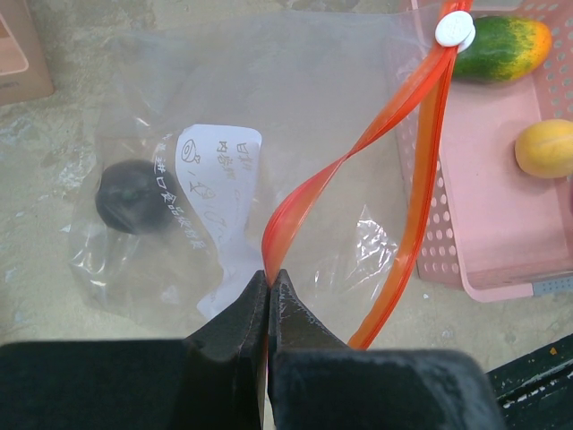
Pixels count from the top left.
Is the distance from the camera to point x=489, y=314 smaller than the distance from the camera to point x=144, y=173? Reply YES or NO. NO
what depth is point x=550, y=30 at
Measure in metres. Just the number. 0.384
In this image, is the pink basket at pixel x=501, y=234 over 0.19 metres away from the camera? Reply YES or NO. YES
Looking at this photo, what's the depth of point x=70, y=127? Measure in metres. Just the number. 0.316
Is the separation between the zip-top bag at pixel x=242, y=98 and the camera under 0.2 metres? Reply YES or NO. NO
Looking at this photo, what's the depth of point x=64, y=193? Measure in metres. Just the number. 0.308
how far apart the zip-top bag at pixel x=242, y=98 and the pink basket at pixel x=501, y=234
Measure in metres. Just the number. 0.315
